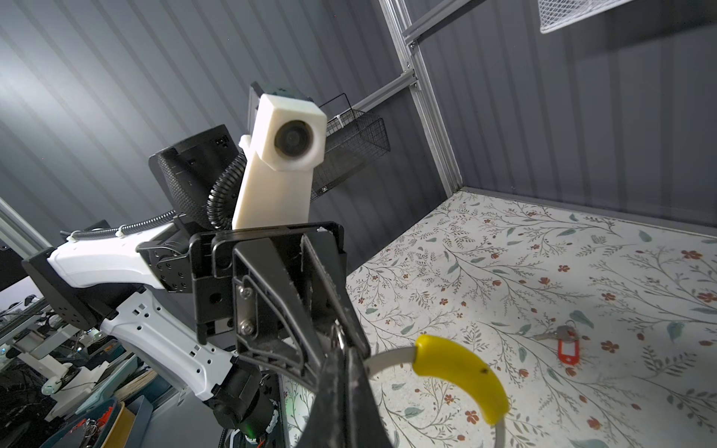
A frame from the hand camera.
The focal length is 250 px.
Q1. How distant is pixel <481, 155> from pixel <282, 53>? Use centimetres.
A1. About 60.9 centimeters.

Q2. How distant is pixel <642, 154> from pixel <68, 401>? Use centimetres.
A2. About 170.1 centimeters.

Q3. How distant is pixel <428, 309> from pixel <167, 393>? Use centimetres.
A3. About 77.9 centimeters.

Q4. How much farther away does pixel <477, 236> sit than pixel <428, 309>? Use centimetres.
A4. About 9.9 centimeters.

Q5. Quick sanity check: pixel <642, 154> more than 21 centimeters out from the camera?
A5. Yep.

